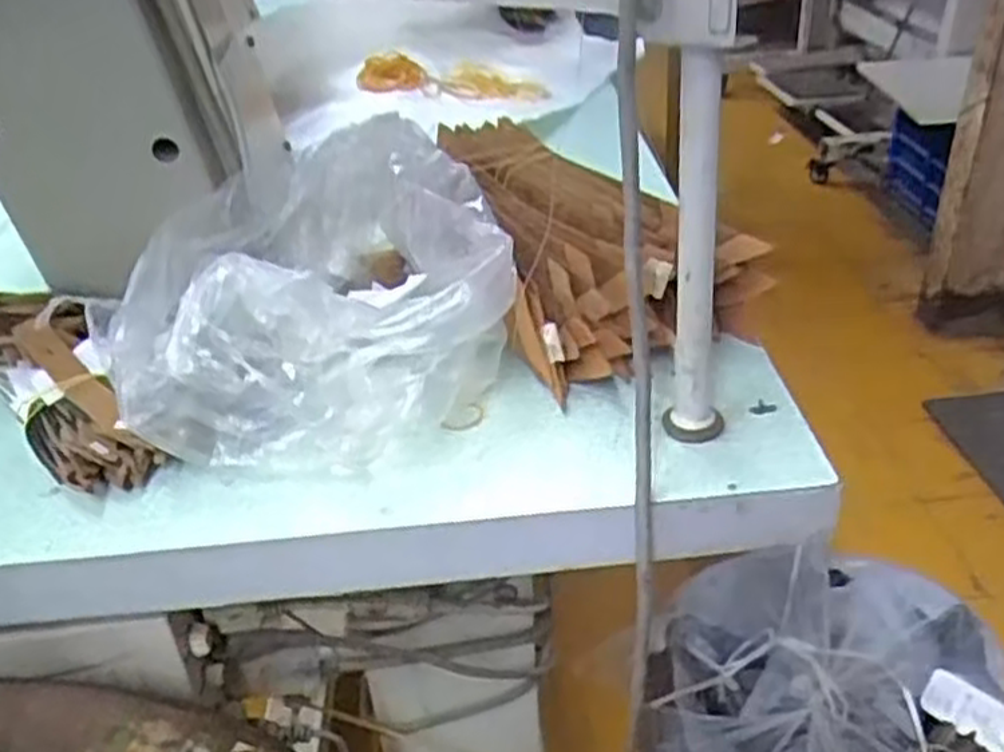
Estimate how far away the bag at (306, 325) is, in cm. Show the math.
Endpoints: (121, 417), (494, 218)
Actual span ≈ 22.1 cm
Span in pixels = √((494 - 121)² + (417 - 218)²) = 423 px
Focal length ≈ 960 px
Distance = focal length · actual span / span in pixels = 960 · 22.1 / 423 = 50.2 cm
